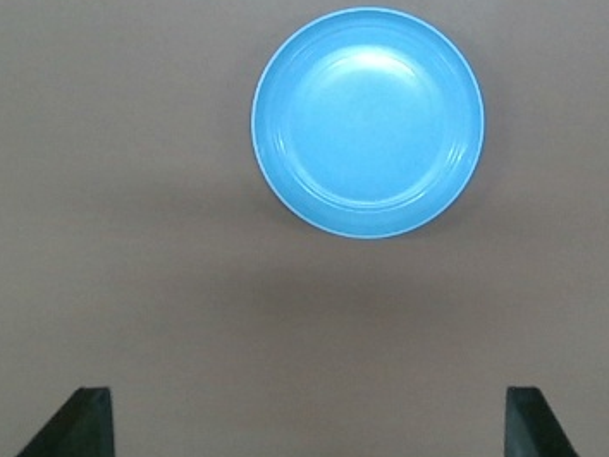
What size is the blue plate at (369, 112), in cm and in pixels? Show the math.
True size ≈ 19.6 cm
Opposite edges: (286, 204), (449, 42)
Size in pixels = √((449 - 286)² + (204 - 42)²) = 230 px
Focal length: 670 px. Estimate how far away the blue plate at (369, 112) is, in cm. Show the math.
Distance from the camera = focal length × true size / size in pixels = 670 × 19.6 / 230 = 57.1 cm
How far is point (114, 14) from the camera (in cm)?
57.5
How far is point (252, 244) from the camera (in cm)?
60.3
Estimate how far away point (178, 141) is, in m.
0.59
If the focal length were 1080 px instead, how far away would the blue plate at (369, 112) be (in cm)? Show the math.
Distance from the camera = focal length × true size / size in pixels = 1080 × 19.6 / 230 = 92.0 cm
